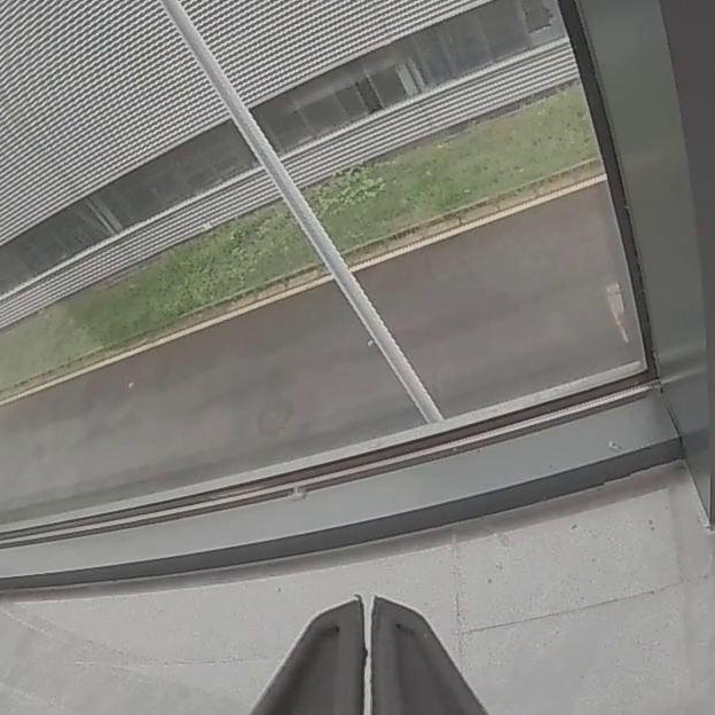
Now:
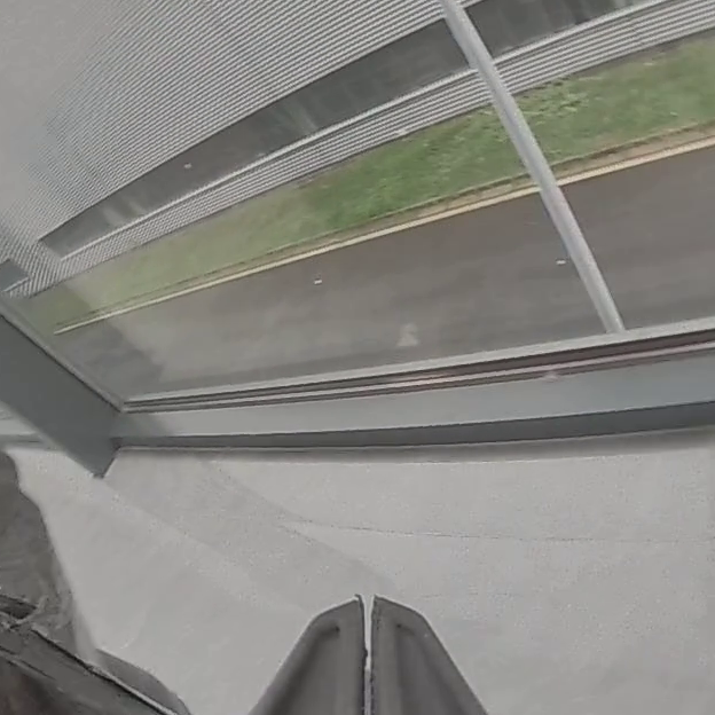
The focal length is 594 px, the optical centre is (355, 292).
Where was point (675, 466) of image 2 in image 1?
[423, 568]
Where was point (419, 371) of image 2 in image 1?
[194, 495]
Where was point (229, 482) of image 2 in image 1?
[17, 625]
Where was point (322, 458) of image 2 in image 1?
[102, 592]
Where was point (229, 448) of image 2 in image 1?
[15, 588]
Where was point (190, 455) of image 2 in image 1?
out of view
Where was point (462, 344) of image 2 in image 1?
[215, 469]
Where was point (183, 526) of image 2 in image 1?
out of view
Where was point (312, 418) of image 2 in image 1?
[86, 553]
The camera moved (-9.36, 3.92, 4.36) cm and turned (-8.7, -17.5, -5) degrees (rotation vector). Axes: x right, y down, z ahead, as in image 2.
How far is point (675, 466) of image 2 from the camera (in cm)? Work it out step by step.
In image 1: (423, 568)
Lens distortion: too large to triangulate
Estimated depth ≈ 55.8 cm
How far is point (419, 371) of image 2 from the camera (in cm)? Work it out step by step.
In image 1: (194, 495)
Lens distortion: too large to triangulate
Estimated depth ≈ 79.9 cm
